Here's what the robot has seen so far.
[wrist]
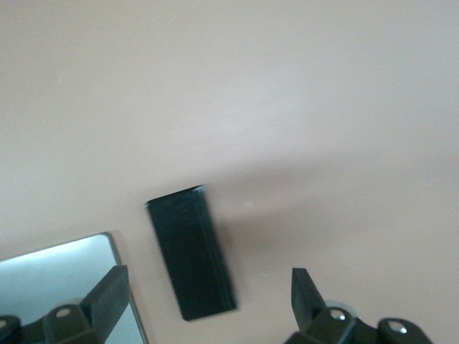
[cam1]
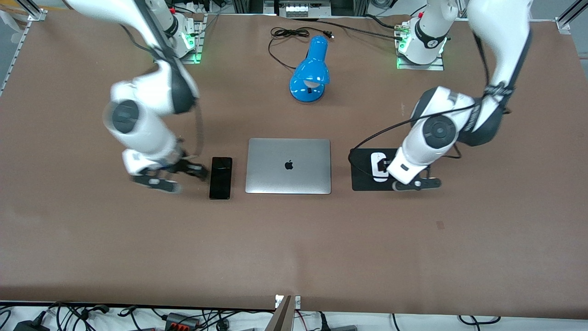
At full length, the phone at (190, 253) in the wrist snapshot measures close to 15.6 cm.
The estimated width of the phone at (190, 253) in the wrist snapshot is 7.0 cm.
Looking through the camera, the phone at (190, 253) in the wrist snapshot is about 33.6 cm away.
